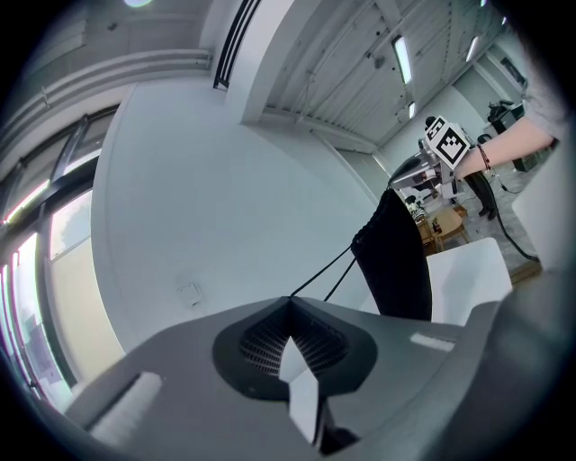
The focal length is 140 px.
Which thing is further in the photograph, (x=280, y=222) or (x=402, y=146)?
(x=402, y=146)

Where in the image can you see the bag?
[396,256]

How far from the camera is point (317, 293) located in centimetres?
67.8

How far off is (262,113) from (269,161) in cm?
68.8

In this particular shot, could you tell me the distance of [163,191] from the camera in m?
0.55

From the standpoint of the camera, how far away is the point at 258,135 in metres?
1.10

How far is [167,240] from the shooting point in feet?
1.57

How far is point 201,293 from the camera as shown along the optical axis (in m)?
0.46

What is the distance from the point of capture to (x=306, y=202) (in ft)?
3.15

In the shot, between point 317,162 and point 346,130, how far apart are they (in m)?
2.19

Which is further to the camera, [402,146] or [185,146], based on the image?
[402,146]

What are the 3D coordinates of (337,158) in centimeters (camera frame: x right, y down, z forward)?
(67.9, -94.5, 166.6)

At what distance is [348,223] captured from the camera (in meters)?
1.08

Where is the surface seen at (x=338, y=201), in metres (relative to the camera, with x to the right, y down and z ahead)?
(0.468, -0.244, 1.169)

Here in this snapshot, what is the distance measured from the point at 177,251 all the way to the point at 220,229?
0.22 m

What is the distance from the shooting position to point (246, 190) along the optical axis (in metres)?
0.78

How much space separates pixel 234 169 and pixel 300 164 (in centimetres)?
61.3
